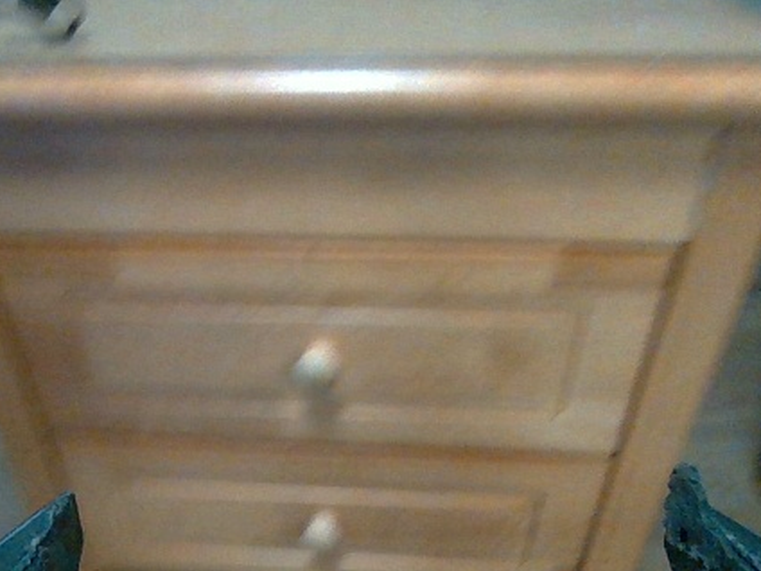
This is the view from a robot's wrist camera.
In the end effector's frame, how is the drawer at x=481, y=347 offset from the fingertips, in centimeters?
The hand-frame displacement from the fingertips to the drawer at x=481, y=347 is 9.3 centimeters to the right, 12.9 centimeters down and 27.4 centimeters forward.
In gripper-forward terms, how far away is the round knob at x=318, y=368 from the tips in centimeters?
27.3 centimeters more.
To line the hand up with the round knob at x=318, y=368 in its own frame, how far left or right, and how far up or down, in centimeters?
To line the gripper up with the round knob at x=318, y=368 in its own frame, it should move 0.1 centimeters to the right and 14.4 centimeters down.
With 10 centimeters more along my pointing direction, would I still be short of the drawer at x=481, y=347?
Yes
